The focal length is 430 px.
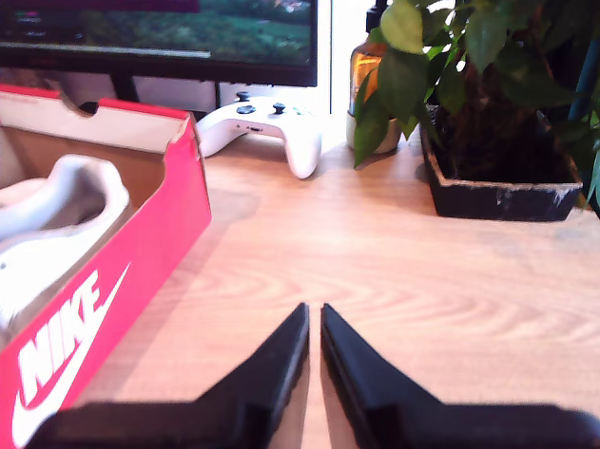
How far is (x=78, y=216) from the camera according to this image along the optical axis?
0.342m

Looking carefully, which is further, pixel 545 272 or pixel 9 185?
pixel 9 185

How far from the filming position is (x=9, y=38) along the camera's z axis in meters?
0.432

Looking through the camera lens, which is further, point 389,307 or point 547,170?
point 547,170

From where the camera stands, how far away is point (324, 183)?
455mm

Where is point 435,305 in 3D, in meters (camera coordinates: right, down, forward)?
(0.102, 0.060, 0.322)

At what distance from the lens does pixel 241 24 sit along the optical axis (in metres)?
0.362

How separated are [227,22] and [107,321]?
0.835 ft

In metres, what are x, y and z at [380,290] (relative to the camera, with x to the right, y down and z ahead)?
(0.063, 0.052, 0.335)

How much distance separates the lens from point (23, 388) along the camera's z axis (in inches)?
9.01

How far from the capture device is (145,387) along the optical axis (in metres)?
0.280

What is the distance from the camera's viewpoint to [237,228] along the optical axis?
1.323ft

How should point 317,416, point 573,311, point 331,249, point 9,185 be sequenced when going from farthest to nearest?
1. point 9,185
2. point 331,249
3. point 573,311
4. point 317,416

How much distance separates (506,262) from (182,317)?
0.857 ft

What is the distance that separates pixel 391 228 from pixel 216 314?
174mm

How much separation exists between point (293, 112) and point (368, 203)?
141 mm

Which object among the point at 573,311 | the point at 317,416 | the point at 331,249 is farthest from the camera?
the point at 331,249

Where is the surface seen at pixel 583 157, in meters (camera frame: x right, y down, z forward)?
(0.266, -0.064, 0.404)

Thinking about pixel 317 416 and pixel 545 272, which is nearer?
pixel 317 416

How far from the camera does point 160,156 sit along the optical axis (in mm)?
371

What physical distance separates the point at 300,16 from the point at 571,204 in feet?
0.924

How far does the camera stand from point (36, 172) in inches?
17.31

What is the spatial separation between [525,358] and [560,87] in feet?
0.707
